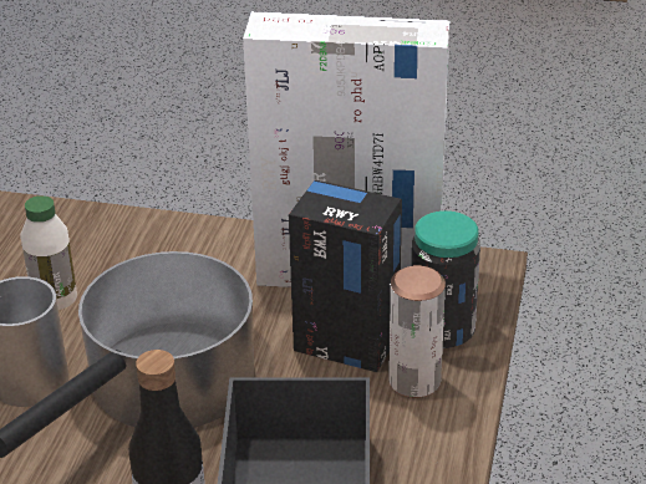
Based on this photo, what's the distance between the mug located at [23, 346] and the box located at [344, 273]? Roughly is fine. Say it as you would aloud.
Thirty-two centimetres

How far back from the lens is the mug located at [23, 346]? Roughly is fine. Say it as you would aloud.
One hundred forty-one centimetres

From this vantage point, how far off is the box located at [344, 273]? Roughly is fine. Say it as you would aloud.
One hundred forty-three centimetres

